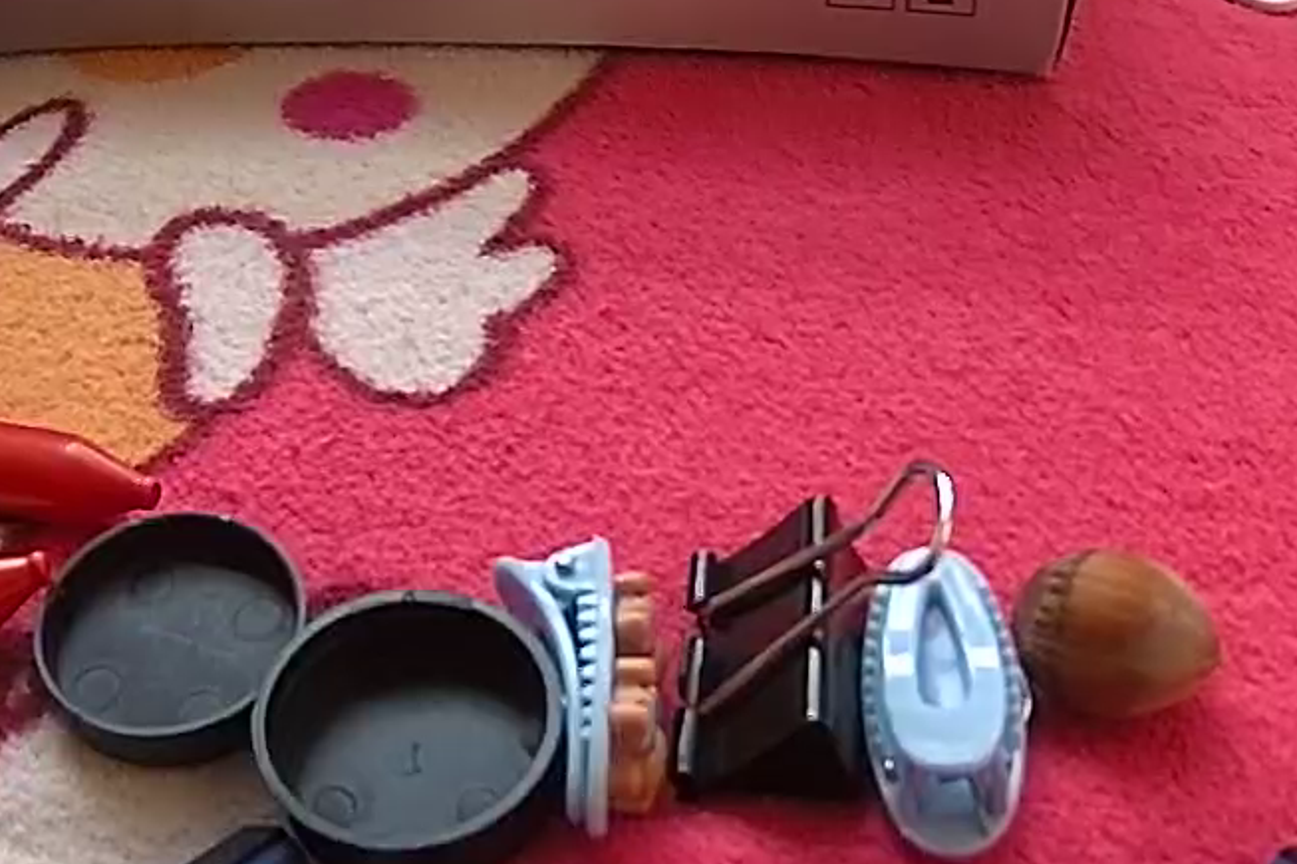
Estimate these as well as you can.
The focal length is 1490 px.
To push the acorn toward the black binder clip, which side of the acorn does my hand go on, left or right, from the camera's view?
Answer: right
Starting at the black binder clip and applying the offset to the acorn twice, on which side of the acorn do you land, right or left?
Answer: right
